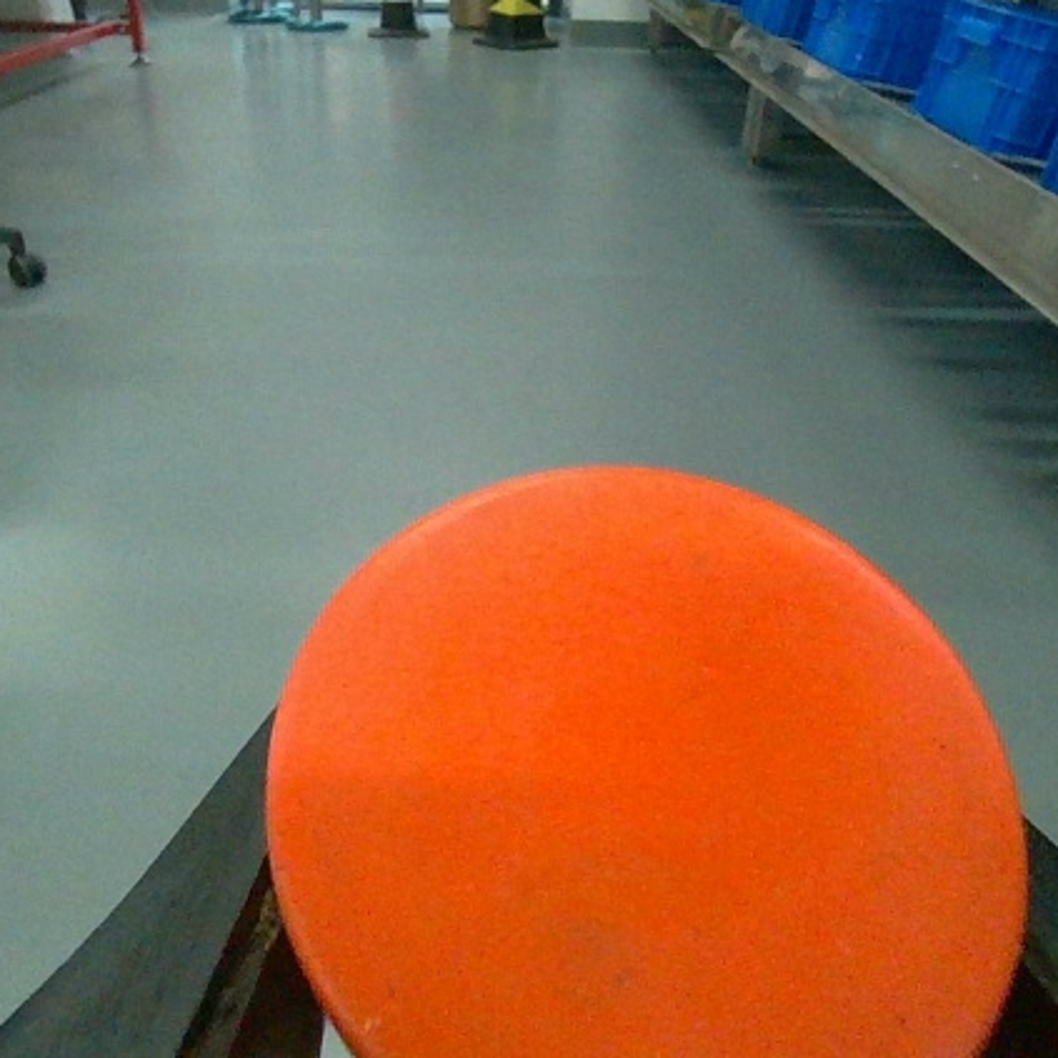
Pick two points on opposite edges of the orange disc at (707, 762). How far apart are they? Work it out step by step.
Physical size ≈ 4.7 cm
Opposite edges: (268, 762), (1009, 762)
Size in pixels = 1009 - 268 = 741 px
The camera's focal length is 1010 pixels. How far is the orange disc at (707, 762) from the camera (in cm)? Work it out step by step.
Depth = focal length * physical size / size in pixels = 1010 * 4.7 / 741 = 6.4 cm
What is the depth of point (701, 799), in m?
0.063
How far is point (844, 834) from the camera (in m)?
0.062
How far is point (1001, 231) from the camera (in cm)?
111.1
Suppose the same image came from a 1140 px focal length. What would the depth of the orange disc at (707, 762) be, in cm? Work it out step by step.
Depth = focal length * physical size / size in pixels = 1140 * 4.7 / 741 = 7.2 cm
